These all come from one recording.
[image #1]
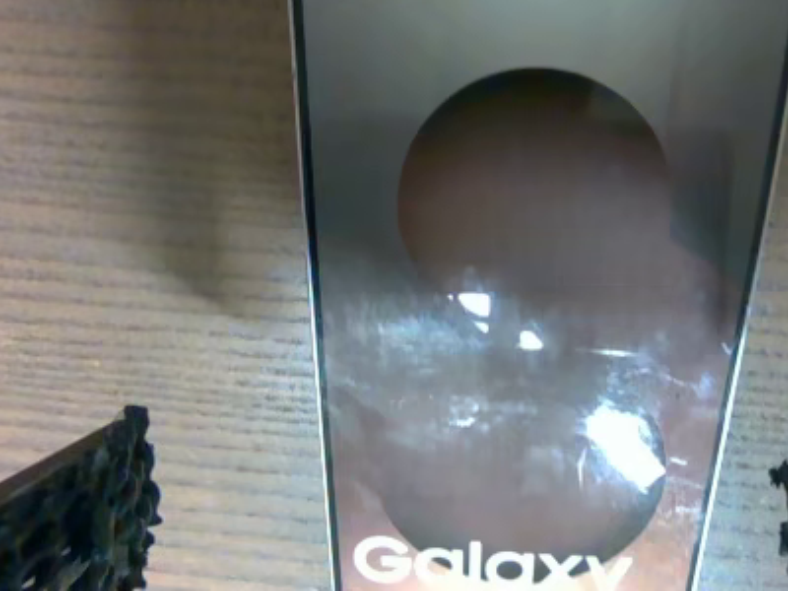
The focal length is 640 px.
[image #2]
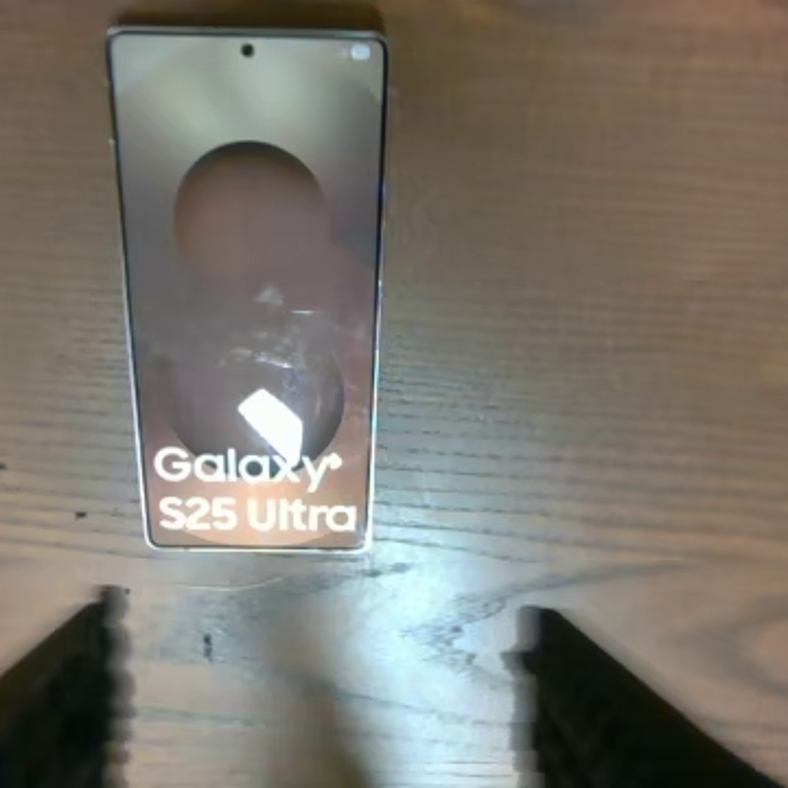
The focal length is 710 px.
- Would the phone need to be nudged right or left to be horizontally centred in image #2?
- Right.
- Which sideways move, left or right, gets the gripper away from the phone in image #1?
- Left.
